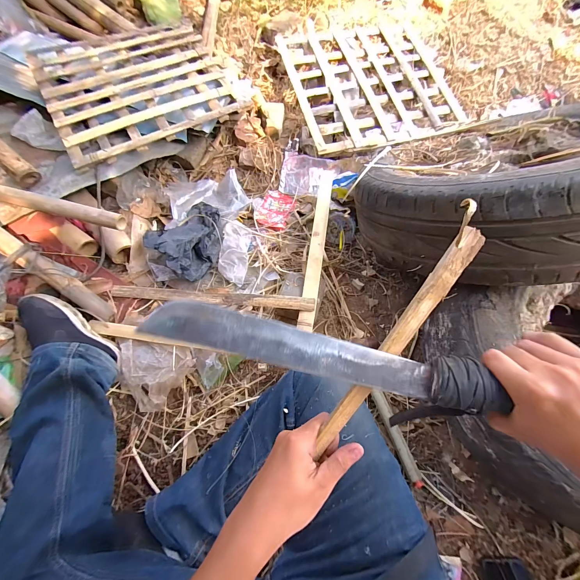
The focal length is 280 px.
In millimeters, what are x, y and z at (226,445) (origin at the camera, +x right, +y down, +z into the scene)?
(-120, 295, 537)

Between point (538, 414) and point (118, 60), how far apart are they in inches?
56.27

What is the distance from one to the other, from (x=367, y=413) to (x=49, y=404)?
1.858ft

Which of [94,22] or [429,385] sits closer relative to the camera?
[429,385]

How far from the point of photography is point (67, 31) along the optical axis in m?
1.205

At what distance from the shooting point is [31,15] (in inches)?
48.19

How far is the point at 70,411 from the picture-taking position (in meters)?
0.507

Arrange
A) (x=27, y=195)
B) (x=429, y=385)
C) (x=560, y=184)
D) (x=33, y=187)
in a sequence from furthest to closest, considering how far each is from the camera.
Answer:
(x=33, y=187) > (x=27, y=195) > (x=560, y=184) > (x=429, y=385)

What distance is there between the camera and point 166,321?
0.274 m

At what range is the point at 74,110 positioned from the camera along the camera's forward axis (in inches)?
34.70

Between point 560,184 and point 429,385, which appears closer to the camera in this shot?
point 429,385

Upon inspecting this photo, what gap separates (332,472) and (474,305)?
1.312 ft

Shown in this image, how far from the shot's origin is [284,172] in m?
0.946

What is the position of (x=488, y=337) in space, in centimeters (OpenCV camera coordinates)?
(33.1, 7.9, 47.2)

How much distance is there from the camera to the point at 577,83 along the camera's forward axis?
1.062m

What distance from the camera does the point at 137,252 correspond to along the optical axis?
78.9 centimetres

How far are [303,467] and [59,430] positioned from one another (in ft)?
1.515

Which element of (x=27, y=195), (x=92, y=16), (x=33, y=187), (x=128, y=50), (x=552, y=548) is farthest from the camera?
(x=92, y=16)

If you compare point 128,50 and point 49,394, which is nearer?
point 49,394

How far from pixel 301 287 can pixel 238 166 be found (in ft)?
1.810

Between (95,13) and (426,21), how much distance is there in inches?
52.10

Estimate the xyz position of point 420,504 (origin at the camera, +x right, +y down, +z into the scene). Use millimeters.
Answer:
(248, 409, 539)

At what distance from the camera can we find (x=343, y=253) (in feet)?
2.659
